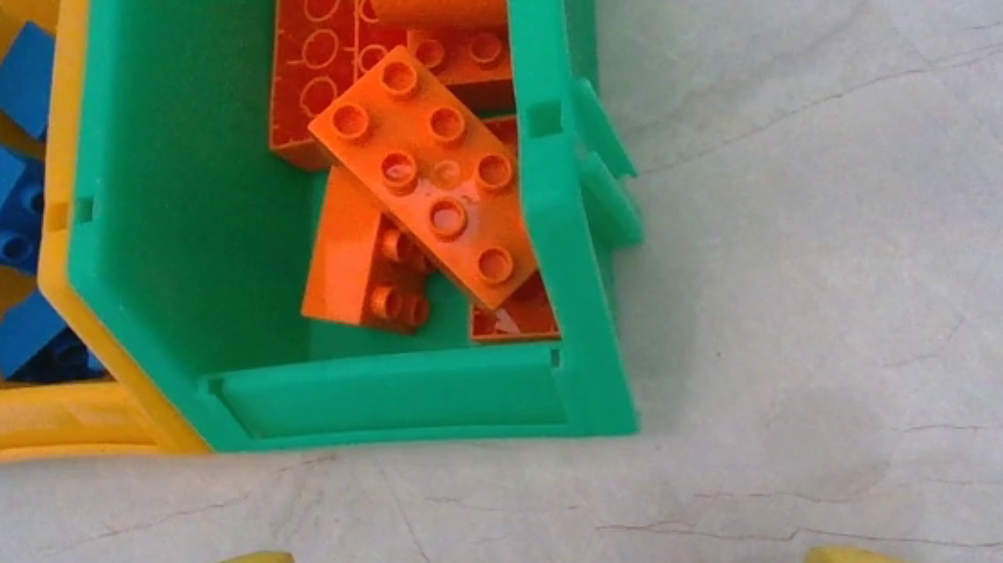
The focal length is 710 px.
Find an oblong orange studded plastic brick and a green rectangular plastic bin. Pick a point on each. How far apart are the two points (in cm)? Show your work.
Oblong orange studded plastic brick: at (433, 167), depth ≈ 16.9 cm
Green rectangular plastic bin: at (192, 225), depth ≈ 18.3 cm
Difference in the image plane ≈ 6.6 cm
Depth difference = 18.3 - 16.9 = 1.4 cm
Straight-line distance = sqrt(difference in the image plane^2 + depth difference^2) = sqrt(6.6^2 + 1.4^2) = 6.7 cm
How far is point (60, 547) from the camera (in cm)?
26.0
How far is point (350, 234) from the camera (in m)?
0.187
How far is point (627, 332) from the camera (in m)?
0.197
